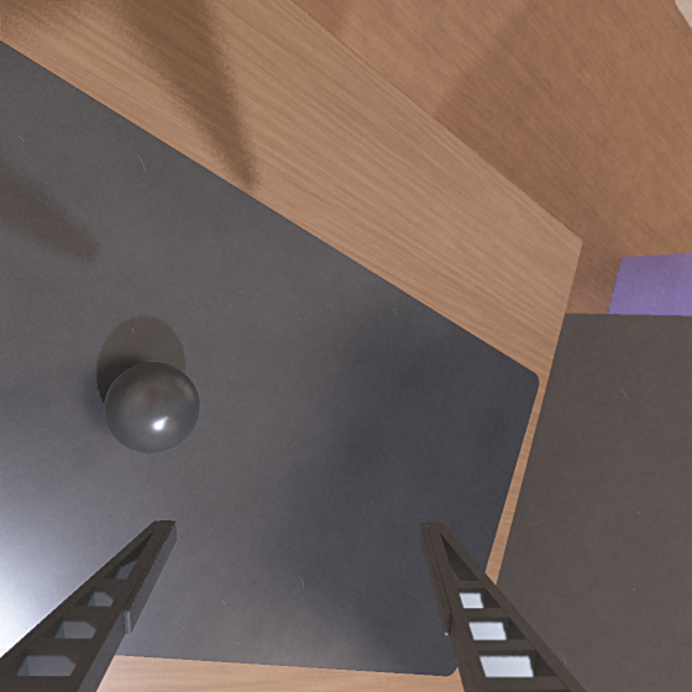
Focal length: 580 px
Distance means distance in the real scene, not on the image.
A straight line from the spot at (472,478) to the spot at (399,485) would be 7.0 centimetres long.
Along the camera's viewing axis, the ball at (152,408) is 23.5 centimetres out.
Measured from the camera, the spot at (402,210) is 35.8 centimetres away.
